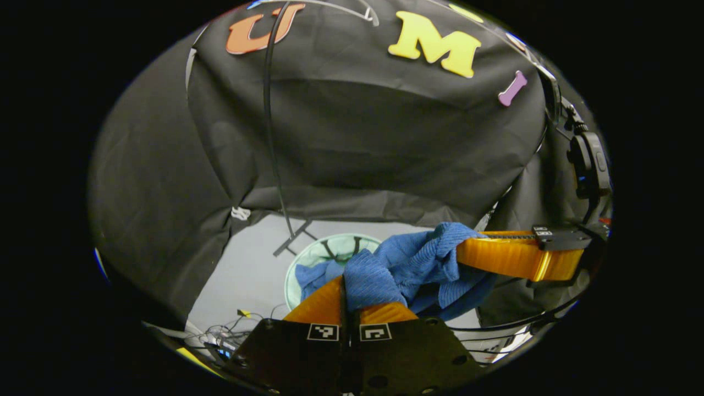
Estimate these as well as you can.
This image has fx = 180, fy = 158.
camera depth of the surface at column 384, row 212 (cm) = 94.8
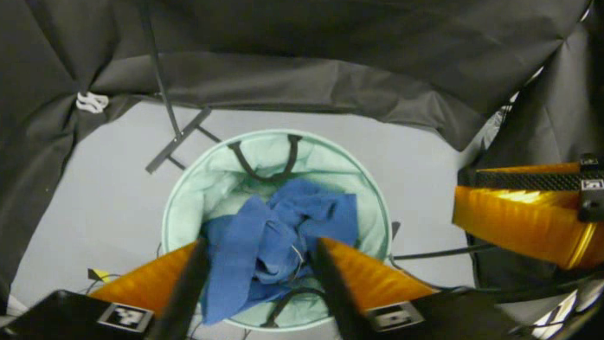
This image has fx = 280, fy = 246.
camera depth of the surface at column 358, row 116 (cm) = 91.5
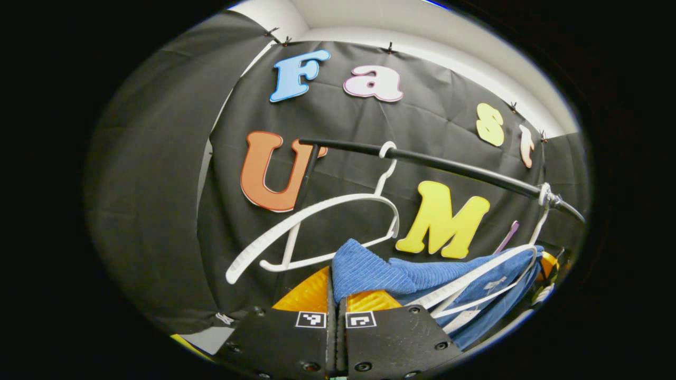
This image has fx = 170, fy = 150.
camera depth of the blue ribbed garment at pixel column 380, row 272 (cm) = 10.6
